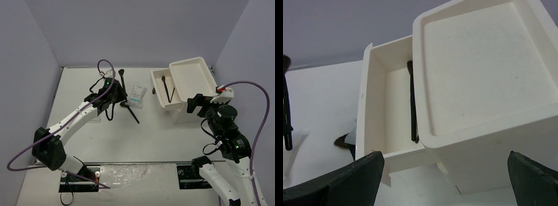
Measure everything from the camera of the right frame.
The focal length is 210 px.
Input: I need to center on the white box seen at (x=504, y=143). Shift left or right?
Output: right
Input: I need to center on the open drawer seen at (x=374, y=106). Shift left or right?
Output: left
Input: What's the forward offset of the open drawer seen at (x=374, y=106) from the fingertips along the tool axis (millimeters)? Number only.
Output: 175
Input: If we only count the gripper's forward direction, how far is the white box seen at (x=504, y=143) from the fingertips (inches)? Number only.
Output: 2.6
